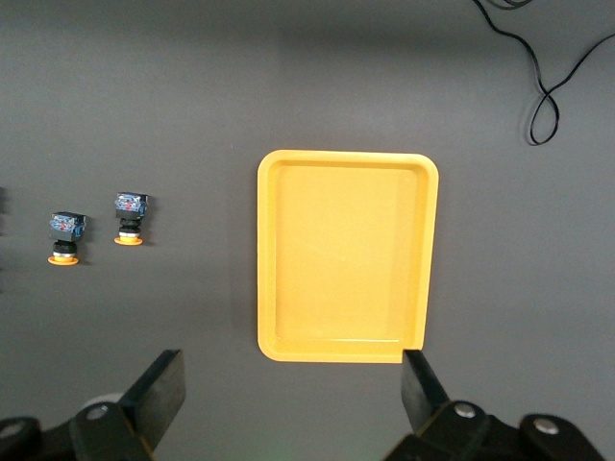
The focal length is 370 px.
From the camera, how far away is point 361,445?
2.181 feet

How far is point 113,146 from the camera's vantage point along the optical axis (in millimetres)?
563

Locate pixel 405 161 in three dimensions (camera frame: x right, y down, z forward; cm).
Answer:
(13.9, -10.3, 54.5)

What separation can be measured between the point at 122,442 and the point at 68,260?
58.4 cm

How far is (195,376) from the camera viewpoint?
25.05 inches

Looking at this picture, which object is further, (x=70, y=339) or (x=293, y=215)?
(x=70, y=339)

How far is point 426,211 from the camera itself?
560mm

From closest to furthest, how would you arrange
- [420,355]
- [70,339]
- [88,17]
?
[420,355]
[88,17]
[70,339]

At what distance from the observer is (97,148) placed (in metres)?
0.563

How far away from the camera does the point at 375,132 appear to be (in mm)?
560

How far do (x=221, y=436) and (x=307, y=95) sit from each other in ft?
1.964

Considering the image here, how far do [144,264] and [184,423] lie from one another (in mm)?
295

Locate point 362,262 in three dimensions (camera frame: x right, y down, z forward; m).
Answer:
(0.084, 0.049, 0.597)

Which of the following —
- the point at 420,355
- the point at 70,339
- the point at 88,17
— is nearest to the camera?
the point at 420,355

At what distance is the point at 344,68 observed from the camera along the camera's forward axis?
1.781ft

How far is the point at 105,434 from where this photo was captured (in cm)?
9.4

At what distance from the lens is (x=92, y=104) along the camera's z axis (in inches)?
21.67

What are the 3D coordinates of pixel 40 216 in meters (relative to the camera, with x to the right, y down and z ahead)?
(-0.427, -0.024, 0.583)

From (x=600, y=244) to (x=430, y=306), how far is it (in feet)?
0.954

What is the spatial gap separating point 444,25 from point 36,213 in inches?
26.96

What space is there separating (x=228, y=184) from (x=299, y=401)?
39.2 cm

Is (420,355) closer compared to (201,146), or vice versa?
(420,355)
